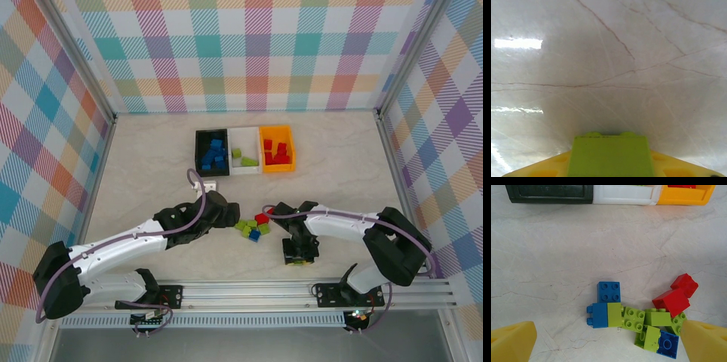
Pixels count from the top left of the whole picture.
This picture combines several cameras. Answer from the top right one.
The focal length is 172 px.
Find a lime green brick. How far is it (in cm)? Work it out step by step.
Position in the image: (609, 158)
Edge pixels: (568, 165), (653, 165)
Span in the image = 653 − 568 = 85 px
Physical span ≈ 3.2 cm
Depth = focal length × physical span ÷ span in the image = 172 × 3.2 ÷ 85 = 6.5 cm
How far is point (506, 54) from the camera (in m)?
0.055
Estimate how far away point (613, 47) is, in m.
0.053
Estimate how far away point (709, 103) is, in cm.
6.8
